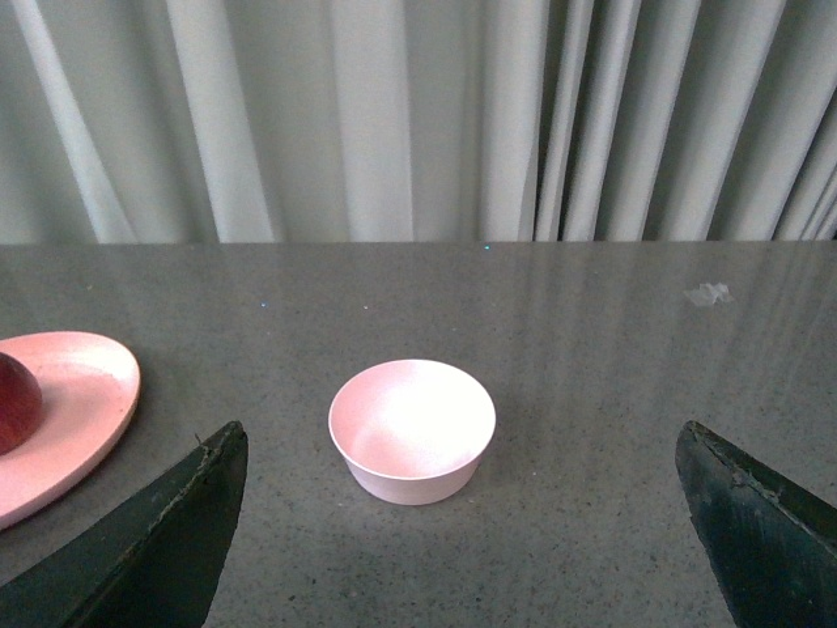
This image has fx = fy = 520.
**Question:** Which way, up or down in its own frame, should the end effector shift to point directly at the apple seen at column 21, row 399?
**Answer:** down

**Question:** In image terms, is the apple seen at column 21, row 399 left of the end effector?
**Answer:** yes

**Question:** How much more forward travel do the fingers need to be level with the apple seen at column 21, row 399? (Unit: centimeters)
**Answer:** 24.2 cm

